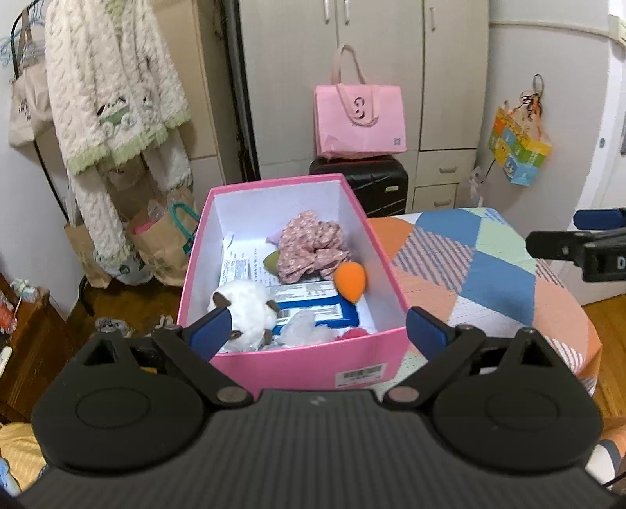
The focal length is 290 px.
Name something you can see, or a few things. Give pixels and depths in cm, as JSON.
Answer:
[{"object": "white plush toy", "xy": [246, 309], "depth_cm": 28.0}, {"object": "open pink cardboard box", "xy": [313, 361], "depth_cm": 22.0}, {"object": "orange teardrop sponge", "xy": [349, 276], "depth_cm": 34.9}]

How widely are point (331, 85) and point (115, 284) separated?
1448 mm

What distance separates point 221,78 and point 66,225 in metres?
0.95

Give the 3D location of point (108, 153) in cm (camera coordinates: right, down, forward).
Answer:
(-54.4, -23.0, 59.8)

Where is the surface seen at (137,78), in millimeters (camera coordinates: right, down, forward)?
(-567, -518, 693)

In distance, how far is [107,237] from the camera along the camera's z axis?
0.72 meters

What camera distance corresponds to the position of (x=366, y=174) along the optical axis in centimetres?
97.1

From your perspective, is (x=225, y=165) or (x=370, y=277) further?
(x=225, y=165)

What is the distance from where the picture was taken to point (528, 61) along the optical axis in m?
0.72

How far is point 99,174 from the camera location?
0.66 m

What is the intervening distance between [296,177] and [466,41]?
1.08m

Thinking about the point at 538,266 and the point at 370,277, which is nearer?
the point at 370,277

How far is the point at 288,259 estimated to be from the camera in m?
0.36

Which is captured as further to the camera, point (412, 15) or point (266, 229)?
point (412, 15)

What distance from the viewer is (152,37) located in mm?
687

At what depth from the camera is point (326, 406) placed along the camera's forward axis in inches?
2.26

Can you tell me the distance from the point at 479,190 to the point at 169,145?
1.38 meters

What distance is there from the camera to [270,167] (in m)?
1.12
